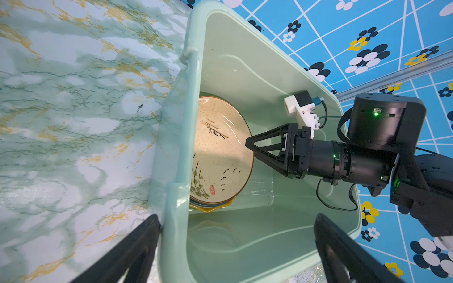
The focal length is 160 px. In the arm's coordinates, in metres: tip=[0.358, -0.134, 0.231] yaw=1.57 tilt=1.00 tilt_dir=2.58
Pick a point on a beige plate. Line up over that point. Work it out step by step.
Beige plate: pixel (222, 167)
Spot straight below the gripper: (148, 202)
Gap right in the image ≈ 0.110 m
Gap up in the image ≈ 0.055 m
Image right, in the arm's axes = (cos(yaw), sin(yaw)) = (cos(1.57), sin(1.57)) = (0.001, 1.000)
Image up, in the arm's axes = (-sin(yaw), cos(yaw)) = (-1.000, 0.001)
Move = gap right × image right + gap up × image up = 0.110 × (0.001, 1.000) + 0.055 × (-1.000, 0.001) = (-0.055, 0.110) m
Target = tip + move = (0.358, -0.134) + (-0.055, 0.110) = (0.303, -0.024) m
Distance to move = √((-0.055)² + 0.110²) = 0.123 m
Lined up before moving (within 0.02 m)? 0.123 ≥ 0.02, so no
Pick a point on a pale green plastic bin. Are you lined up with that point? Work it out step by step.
Pale green plastic bin: pixel (250, 242)
Spot straight below the gripper: (148, 202)
Gap right in the image ≈ 0.085 m
Gap up in the image ≈ -0.038 m
Image right, in the arm's axes = (cos(yaw), sin(yaw)) = (cos(1.57), sin(1.57)) = (0.001, 1.000)
Image up, in the arm's axes = (-sin(yaw), cos(yaw)) = (-1.000, 0.001)
Move = gap right × image right + gap up × image up = 0.085 × (0.001, 1.000) + (-0.038) × (-1.000, 0.001) = (0.038, 0.085) m
Target = tip + move = (0.358, -0.134) + (0.038, 0.085) = (0.396, -0.049) m
Distance to move = √(0.038² + 0.085²) = 0.093 m
Lined up (within 0.02 m)? 0.093 ≥ 0.02, so no
